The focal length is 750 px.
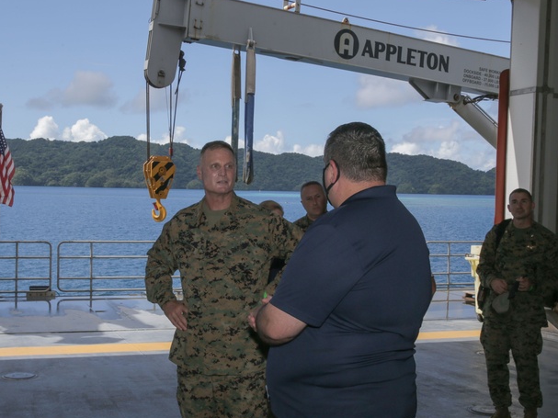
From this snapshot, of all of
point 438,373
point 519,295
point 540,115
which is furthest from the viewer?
point 540,115

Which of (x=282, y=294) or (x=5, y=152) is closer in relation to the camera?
(x=282, y=294)

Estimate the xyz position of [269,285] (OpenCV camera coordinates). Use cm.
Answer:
(-5, 39, 384)

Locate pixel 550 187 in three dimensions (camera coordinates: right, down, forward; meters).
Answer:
(3.37, -0.26, 9.62)

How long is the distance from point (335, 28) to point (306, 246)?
24.9 feet

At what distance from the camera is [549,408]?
631 centimetres

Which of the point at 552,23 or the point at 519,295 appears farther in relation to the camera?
the point at 552,23

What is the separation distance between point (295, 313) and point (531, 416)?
3.83 meters

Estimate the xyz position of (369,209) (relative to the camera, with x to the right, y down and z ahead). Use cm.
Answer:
(29, 0, 242)

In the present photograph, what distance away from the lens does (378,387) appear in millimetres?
2470

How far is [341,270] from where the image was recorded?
231cm

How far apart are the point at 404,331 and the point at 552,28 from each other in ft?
26.4

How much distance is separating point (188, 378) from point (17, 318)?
6.99 meters

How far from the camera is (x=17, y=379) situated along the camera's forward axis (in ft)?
21.9

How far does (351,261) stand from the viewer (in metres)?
2.32

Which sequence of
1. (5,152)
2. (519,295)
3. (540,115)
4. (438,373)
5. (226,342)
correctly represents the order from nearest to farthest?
(226,342) → (519,295) → (438,373) → (540,115) → (5,152)

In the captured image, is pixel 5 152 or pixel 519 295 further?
pixel 5 152

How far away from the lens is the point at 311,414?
2.49m

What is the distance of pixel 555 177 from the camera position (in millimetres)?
9650

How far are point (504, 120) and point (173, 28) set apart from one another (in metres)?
4.53

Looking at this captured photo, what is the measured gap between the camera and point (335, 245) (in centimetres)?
232

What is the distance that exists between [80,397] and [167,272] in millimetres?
2783

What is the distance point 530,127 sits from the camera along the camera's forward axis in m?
9.53
